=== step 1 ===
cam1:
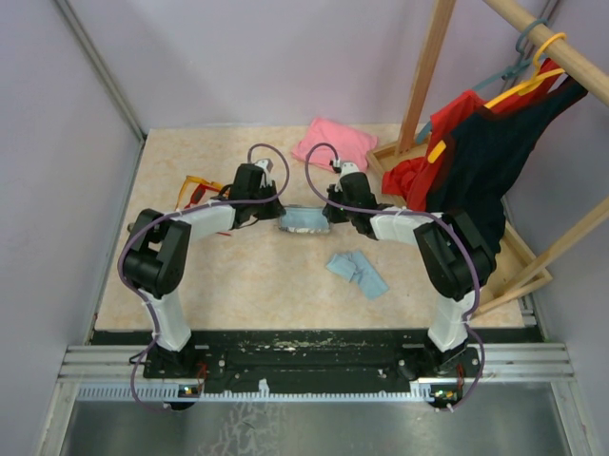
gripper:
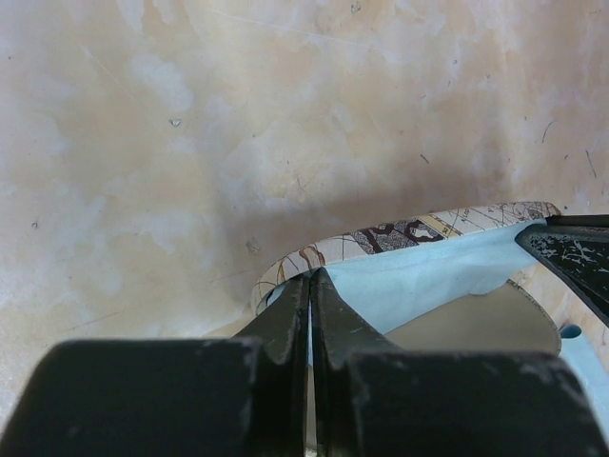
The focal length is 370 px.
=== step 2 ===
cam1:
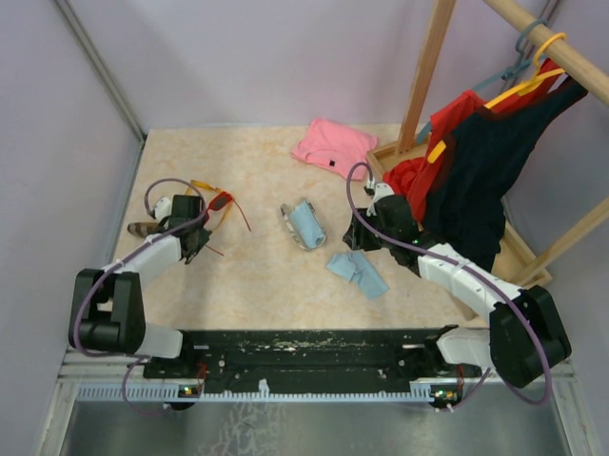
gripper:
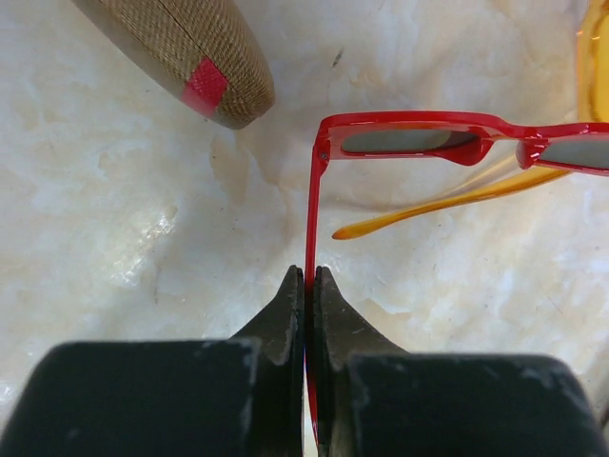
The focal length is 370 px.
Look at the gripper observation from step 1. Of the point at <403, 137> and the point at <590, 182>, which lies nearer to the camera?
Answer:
point at <403, 137>
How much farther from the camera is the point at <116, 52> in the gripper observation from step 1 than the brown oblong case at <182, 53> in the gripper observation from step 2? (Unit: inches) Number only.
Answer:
1.9
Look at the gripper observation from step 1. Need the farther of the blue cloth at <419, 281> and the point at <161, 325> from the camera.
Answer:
blue cloth at <419, 281>
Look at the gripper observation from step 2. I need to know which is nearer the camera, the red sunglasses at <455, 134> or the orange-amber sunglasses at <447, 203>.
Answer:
red sunglasses
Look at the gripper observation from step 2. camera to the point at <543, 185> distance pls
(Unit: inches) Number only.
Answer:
8.0
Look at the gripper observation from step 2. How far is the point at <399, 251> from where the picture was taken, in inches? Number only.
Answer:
7.4
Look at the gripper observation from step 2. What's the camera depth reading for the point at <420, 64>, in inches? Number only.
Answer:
6.6
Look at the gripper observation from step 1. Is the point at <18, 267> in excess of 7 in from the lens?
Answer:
No
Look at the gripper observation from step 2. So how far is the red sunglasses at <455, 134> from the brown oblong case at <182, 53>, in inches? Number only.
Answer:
3.7
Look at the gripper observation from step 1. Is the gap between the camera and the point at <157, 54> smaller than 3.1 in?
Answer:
No
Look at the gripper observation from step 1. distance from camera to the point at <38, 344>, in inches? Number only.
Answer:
5.5
